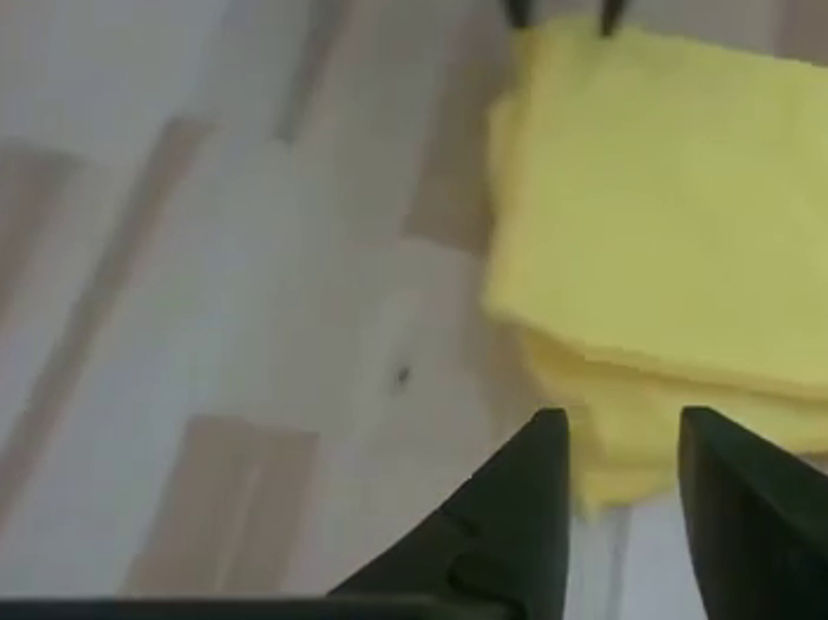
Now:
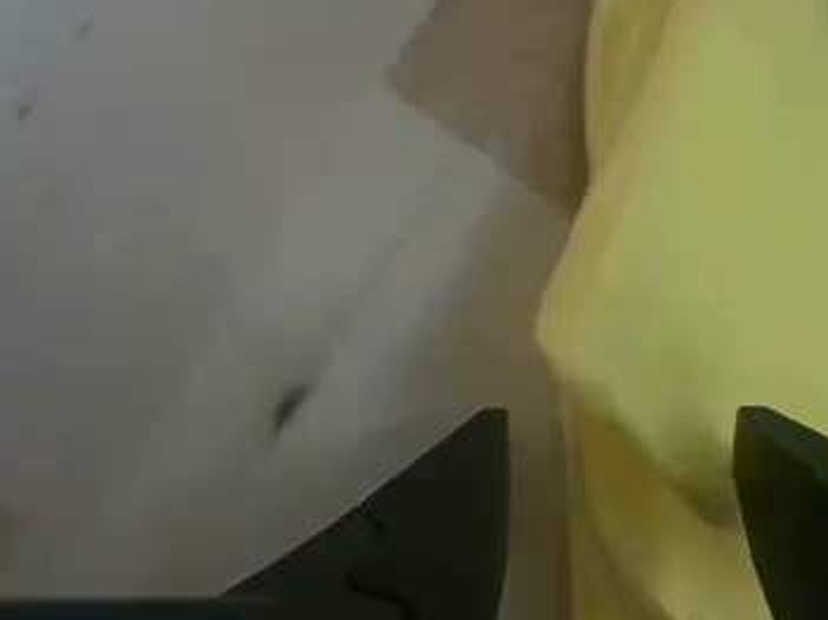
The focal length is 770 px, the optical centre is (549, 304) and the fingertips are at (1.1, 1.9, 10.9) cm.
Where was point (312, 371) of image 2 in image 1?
[409, 358]
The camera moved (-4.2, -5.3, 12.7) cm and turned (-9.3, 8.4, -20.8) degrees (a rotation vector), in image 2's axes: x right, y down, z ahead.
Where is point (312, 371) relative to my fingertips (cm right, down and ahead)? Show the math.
Same point in image 1: (409, 358)
Lens distortion: small
Without the rotation = (409, 358) rotated by (9.3, -8.4, 20.8) degrees = (301, 158)
Shift in y = 158 − 371 = -213 px
Pixels from centre = 158 − 304 = -146 px
Depth = (focal length × move down − pixels from centre × move ahead) ÷ shift = (770 × (-5.3) − (-146) × 12.7) ÷ (-213) = (-4081 − (-1854.2)) ÷ (-213) = -2226.8 ÷ (-213) = 10.5 cm
Right of the camera = (x − centre x) × depth ÷ focal length = (312 − 549) × 10.5 ÷ 770 = -3.2 cm
Down from the camera = (y − centre y) × depth ÷ focal length = (371 − 304) × 10.5 ÷ 770 = 0.9 cm
Offset = (right, down, depth) − fingertips = (-3.2, 0.9, 10.5) − (1.1, 1.9, 10.9) = (-4.3, -1.0, -0.4) cm
Is that point where the fingertips would close? maybe
